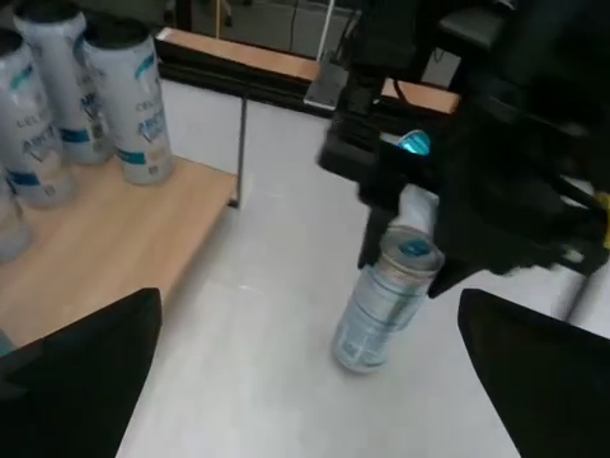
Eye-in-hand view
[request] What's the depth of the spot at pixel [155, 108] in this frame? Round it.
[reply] The spot at pixel [155, 108] sits about 37 centimeters away.
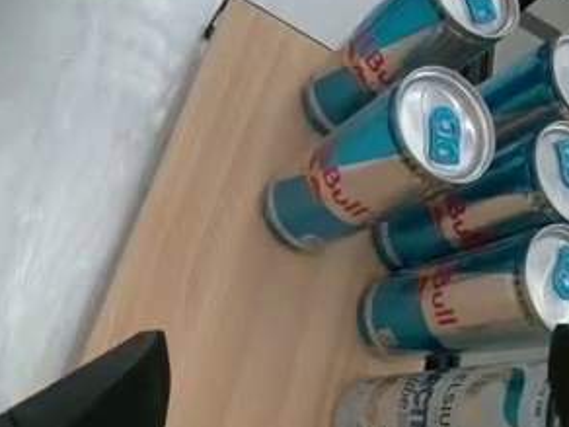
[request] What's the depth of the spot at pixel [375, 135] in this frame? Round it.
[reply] The spot at pixel [375, 135] sits about 27 centimeters away.
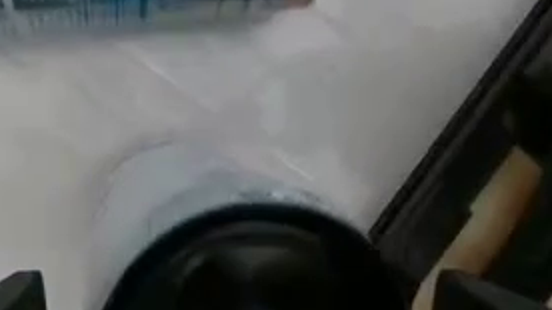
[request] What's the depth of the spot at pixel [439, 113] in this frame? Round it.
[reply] The spot at pixel [439, 113] sits about 29 centimeters away.
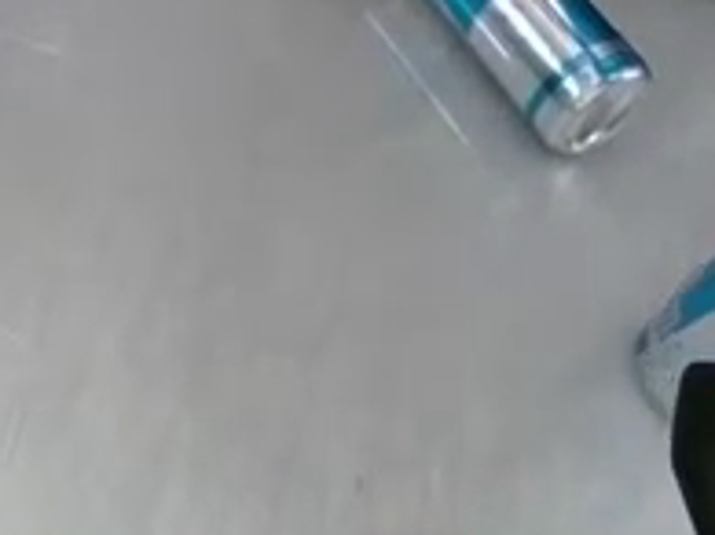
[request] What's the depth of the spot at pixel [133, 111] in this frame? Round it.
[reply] The spot at pixel [133, 111] sits about 48 centimeters away.
